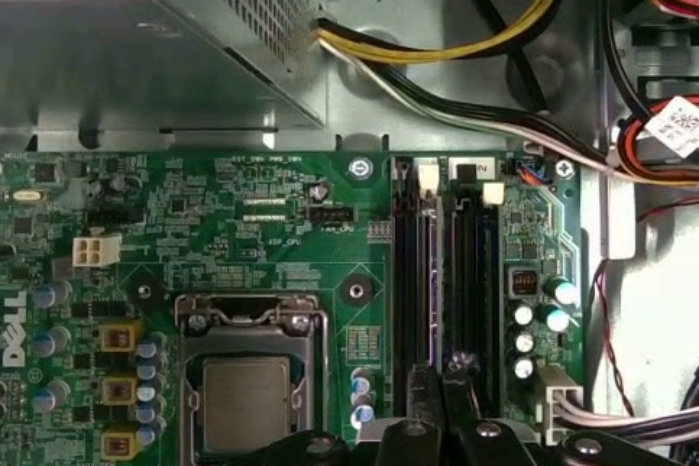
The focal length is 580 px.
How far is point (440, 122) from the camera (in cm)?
21.4
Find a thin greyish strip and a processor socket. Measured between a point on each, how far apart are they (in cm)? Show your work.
Thin greyish strip: pixel (434, 268), depth ≈ 19.9 cm
Processor socket: pixel (249, 404), depth ≈ 19.5 cm
Gap across the image ≈ 7.9 cm
Depth gap = 19.9 − 19.5 = 0.4 cm
Total distance = √(gap across the image² + depth gap²) = √(7.9² + 0.4²) = 7.9 cm
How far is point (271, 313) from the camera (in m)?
0.200
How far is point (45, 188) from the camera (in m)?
0.203
